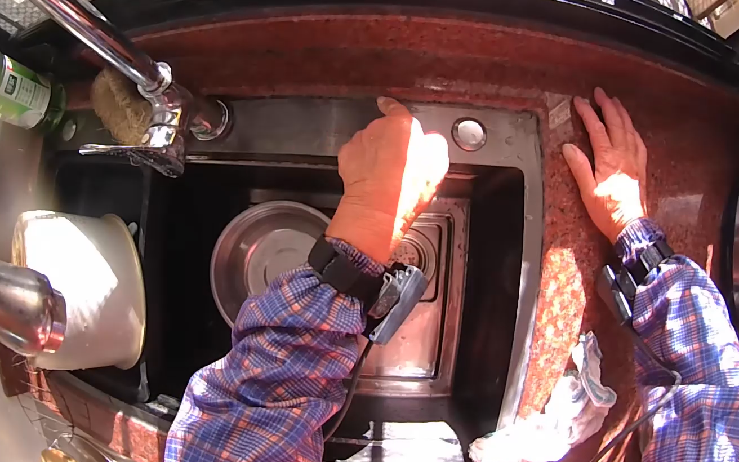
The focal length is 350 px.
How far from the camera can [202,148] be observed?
1.201ft

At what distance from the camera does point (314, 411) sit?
0.717 feet

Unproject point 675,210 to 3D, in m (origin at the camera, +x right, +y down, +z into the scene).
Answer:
(0.412, -0.008, 0.328)

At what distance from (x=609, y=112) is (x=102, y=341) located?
0.667m

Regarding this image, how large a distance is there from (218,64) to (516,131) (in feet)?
1.172

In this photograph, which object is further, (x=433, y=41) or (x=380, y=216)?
(x=433, y=41)

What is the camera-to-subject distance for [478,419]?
1.405 feet

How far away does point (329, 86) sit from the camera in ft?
1.137

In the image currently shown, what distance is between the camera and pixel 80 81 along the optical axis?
0.407 m

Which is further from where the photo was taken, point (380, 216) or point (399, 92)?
point (399, 92)

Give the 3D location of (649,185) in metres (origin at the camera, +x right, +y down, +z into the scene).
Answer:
(0.362, -0.042, 0.335)

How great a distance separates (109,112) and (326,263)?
0.333 metres

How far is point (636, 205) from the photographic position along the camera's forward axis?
29.0 cm

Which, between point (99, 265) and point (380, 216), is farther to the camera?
point (99, 265)

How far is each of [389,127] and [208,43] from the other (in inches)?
9.33

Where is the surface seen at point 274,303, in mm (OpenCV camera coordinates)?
(-67, 53, 236)

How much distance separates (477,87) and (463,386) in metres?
0.431

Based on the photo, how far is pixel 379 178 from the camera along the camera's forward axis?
10.45 inches

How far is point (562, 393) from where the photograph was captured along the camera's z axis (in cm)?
32.2

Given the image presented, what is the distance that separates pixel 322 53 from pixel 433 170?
191 mm

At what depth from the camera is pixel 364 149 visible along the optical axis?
0.919 ft
